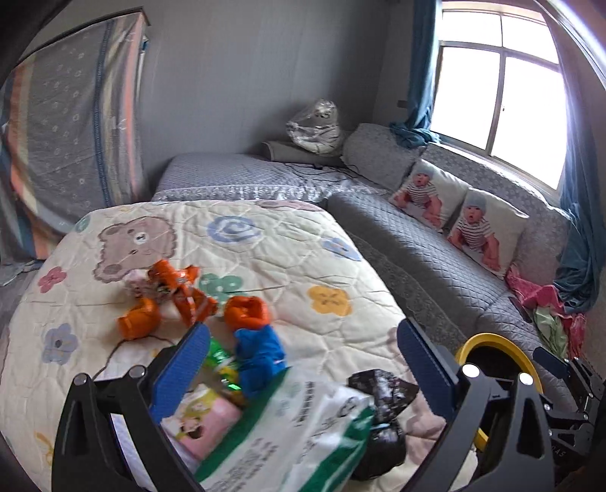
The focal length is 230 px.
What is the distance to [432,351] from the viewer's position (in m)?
0.075

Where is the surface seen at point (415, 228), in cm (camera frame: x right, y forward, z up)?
(54.7, 104.5, 14.6)

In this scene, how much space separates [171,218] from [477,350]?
2.393ft

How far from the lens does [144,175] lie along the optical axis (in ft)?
4.158

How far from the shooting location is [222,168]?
134.0 cm

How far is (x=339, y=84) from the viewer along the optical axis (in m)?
1.789

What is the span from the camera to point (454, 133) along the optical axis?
1.476 meters

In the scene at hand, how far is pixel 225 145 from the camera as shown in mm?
1752

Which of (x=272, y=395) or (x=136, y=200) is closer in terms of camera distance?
(x=272, y=395)

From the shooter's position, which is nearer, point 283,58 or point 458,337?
point 458,337

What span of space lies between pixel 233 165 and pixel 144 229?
3.919 feet

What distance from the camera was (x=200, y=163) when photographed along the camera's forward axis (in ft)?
4.596

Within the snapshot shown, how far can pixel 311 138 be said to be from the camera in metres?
1.783

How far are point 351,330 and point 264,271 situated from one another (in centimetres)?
16.8

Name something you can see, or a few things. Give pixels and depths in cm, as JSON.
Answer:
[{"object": "green wrapper", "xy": [220, 356], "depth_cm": 21.8}, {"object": "blue wrapper", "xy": [258, 352], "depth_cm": 21.7}, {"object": "grey sofa", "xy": [428, 257], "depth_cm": 79.2}, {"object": "pink packet", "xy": [205, 420], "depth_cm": 15.3}, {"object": "crumpled black bag", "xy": [383, 394], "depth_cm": 19.6}, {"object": "cartoon-print quilt", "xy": [288, 246], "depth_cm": 44.4}]

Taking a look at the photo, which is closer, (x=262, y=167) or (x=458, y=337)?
(x=458, y=337)

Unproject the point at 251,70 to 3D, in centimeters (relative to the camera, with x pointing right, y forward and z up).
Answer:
(-43.4, 143.2, 155.0)

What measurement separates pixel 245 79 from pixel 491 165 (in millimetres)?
1935
